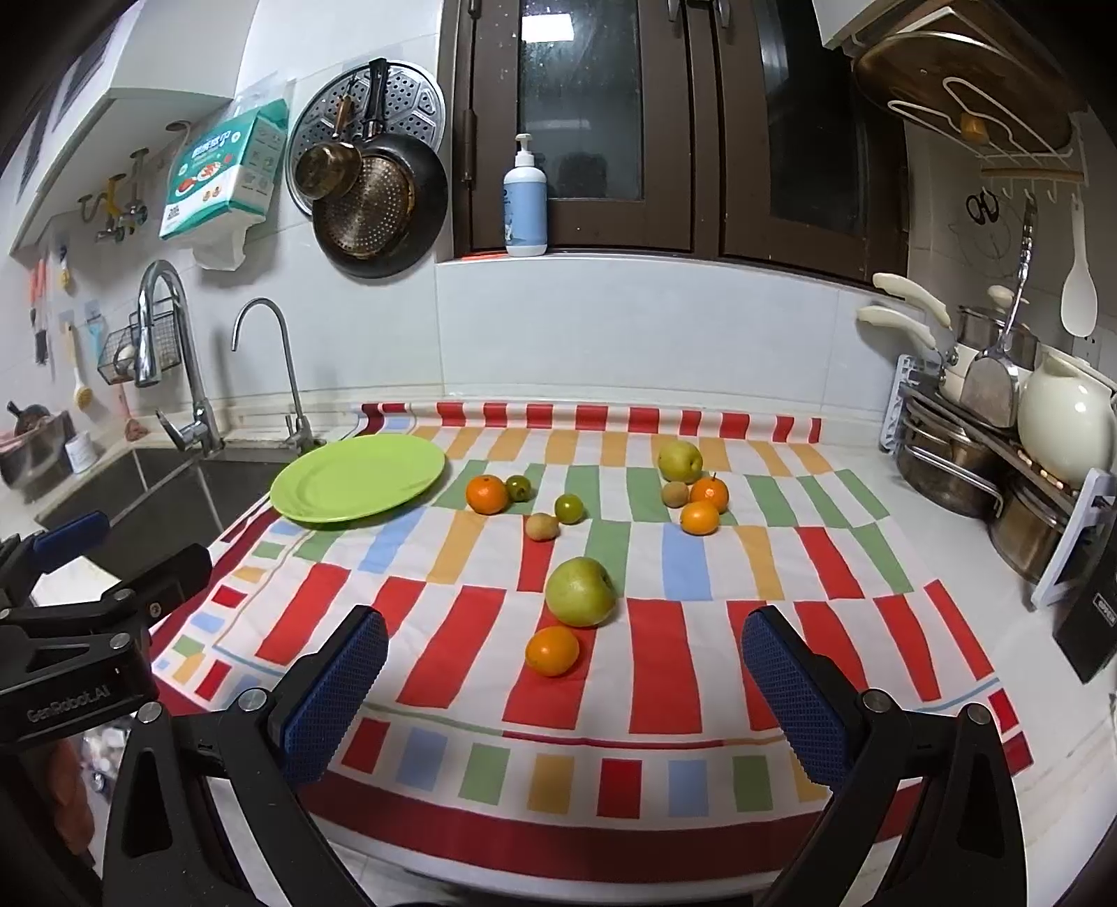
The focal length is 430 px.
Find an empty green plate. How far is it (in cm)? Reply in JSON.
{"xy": [357, 485], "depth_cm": 46.9}
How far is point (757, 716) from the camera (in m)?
0.220
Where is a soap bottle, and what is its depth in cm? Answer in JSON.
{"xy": [524, 199], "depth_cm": 49.5}
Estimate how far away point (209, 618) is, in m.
0.270
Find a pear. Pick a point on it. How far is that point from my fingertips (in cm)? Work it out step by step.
Where the fingertips would meet: at (568, 598), depth ≈ 12.9 cm
Pear: at (679, 460), depth ≈ 46.2 cm
Ahead = object depth − fingertip depth = 46.2 − 12.9 = 33.3 cm
Right of the fingertips ≈ 12.5 cm
Down from the fingertips ≈ -5.8 cm
Distance = √(ahead² + right² + down²) = √(33.3² + 12.5² + (-5.8)²) = 36.0 cm
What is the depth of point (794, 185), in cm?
48.0
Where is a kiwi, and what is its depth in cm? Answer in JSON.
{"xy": [542, 526], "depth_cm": 38.3}
